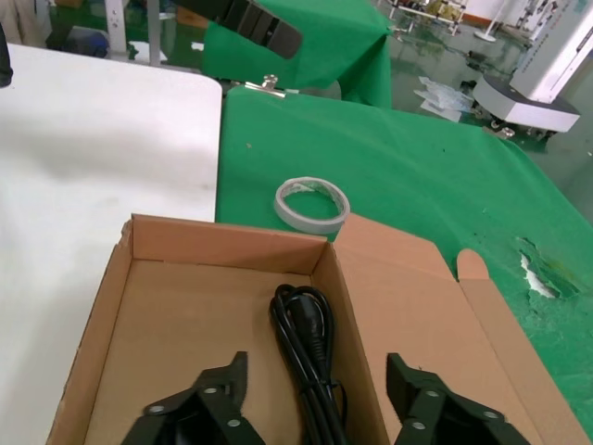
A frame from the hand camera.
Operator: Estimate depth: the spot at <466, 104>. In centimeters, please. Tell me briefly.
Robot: In camera coordinates, the spot at <466, 104> has a depth of 309.1 cm.
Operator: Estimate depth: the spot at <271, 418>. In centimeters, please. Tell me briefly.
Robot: In camera coordinates, the spot at <271, 418> has a depth of 26.4 cm.
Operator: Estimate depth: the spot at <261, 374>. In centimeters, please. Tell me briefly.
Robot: In camera coordinates, the spot at <261, 374> has a depth of 28.5 cm.
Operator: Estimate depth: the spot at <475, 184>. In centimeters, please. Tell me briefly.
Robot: In camera coordinates, the spot at <475, 184> has a depth of 59.8 cm.
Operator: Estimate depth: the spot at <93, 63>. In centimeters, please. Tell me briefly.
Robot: In camera coordinates, the spot at <93, 63> has a depth of 58.6 cm.
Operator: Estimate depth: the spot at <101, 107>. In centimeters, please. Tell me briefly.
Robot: In camera coordinates, the spot at <101, 107> has a depth of 50.2 cm.
